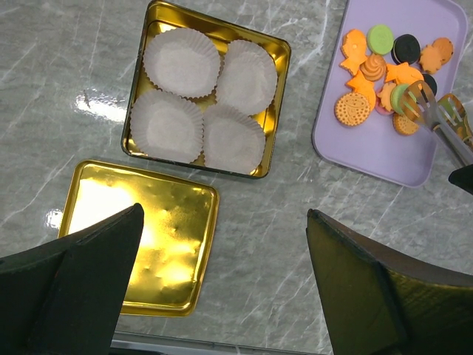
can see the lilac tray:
Yes
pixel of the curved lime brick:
Not in the image
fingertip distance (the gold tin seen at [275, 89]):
264 mm
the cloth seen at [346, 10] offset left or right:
Can't see any cloth
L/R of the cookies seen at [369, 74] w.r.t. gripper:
Right
